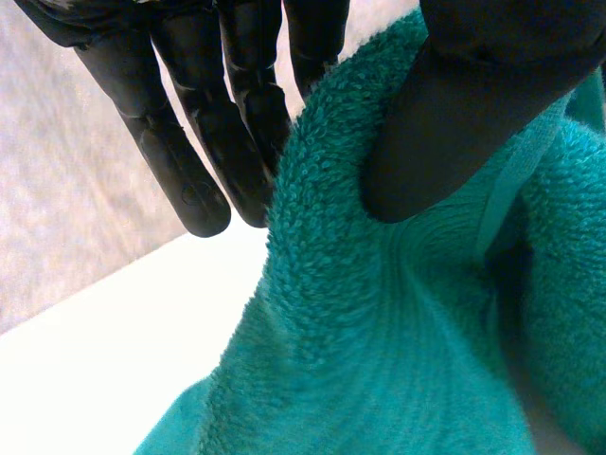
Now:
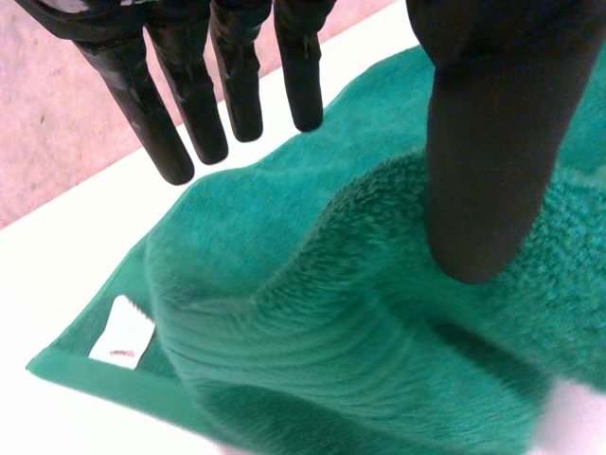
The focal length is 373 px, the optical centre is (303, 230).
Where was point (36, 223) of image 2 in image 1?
out of view
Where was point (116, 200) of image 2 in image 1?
[24, 366]
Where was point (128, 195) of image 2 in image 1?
[37, 360]
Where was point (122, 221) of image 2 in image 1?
[20, 396]
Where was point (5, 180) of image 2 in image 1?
out of view
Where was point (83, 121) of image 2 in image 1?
[9, 278]
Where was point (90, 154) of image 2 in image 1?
[11, 309]
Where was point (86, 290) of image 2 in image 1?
out of view
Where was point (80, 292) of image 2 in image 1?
out of view
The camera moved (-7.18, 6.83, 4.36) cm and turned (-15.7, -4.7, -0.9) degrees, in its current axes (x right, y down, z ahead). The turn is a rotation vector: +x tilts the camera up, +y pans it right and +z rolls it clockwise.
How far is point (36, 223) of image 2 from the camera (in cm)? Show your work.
In image 1: out of view, so can't triangulate
Depth by eye: about 50.5 cm
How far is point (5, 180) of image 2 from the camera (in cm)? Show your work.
In image 1: out of view, so can't triangulate
Depth by eye: about 51.9 cm
